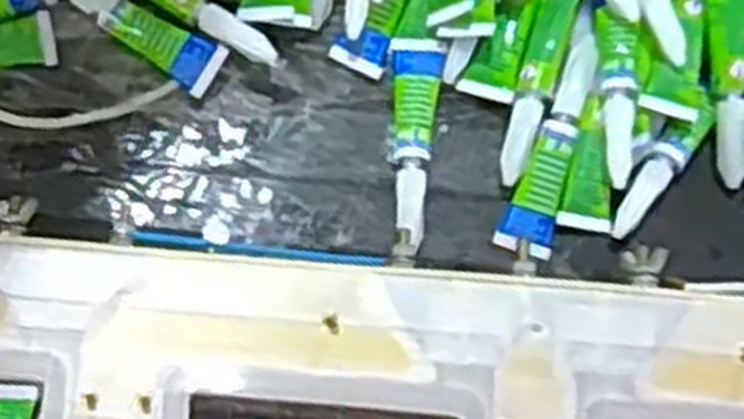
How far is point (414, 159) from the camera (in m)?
0.424
